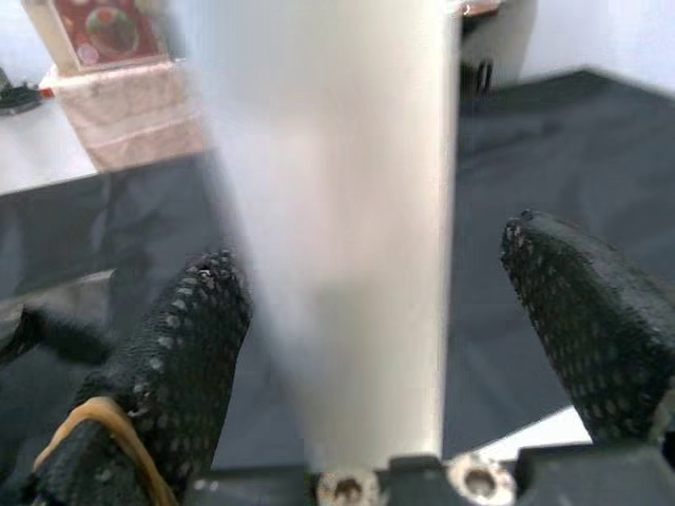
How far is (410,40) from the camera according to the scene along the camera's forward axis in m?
0.062

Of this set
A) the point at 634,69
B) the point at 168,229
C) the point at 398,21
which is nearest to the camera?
the point at 398,21

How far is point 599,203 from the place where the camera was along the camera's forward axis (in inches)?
15.26

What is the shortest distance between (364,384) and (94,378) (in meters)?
0.050

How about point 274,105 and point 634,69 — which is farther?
point 634,69

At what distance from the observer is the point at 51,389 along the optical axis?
22.8 centimetres

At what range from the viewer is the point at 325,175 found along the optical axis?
0.220ft

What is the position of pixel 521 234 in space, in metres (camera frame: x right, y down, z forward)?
(0.038, -0.003, 0.091)

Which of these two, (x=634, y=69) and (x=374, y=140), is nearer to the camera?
(x=374, y=140)

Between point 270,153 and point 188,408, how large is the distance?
0.042 m

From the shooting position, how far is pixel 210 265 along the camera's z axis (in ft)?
0.279

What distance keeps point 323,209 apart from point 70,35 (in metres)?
1.063

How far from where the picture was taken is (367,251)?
0.073m

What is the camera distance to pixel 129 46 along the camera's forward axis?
2.947 ft

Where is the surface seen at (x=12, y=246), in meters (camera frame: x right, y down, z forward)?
(-0.256, -0.003, 0.325)

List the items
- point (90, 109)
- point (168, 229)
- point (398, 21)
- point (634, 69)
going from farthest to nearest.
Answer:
1. point (90, 109)
2. point (634, 69)
3. point (168, 229)
4. point (398, 21)

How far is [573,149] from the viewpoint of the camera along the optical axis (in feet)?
1.549

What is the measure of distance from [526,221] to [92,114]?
1.027 m

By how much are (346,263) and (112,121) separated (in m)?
1.015

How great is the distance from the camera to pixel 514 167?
437 millimetres

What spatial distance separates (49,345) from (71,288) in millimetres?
65

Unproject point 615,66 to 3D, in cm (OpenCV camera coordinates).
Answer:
(36.4, -24.6, 57.3)

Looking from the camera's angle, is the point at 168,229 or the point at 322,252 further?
the point at 168,229
